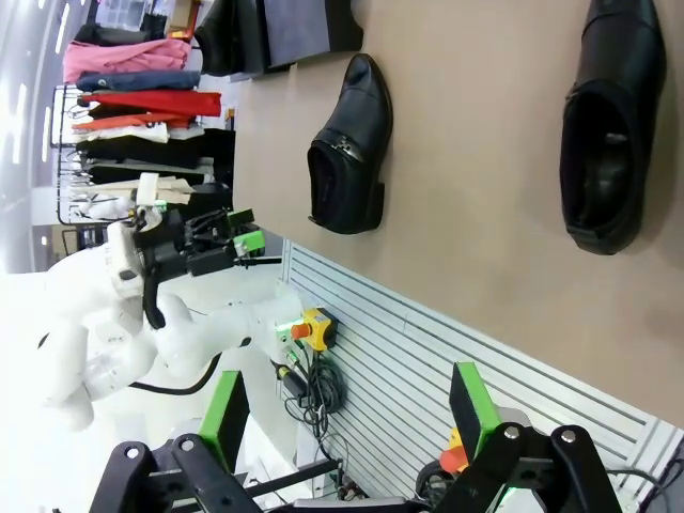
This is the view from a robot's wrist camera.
Operator: Quick one: the clothes rack located at (x=139, y=118) nearer the lens than the spot at (x=329, y=167)? Reply YES or NO.
Robot: NO
Operator: Compared to the spot at (x=202, y=457), how much farther from the lens is the spot at (x=56, y=487) in centimetres? Tell me briefly.
Robot: Just about 81.8 cm.
Operator: please estimate depth for the spot at (x=595, y=87)
I need it in centimetres. Tell me briefly.
Robot: Somewhere near 21.4 cm.
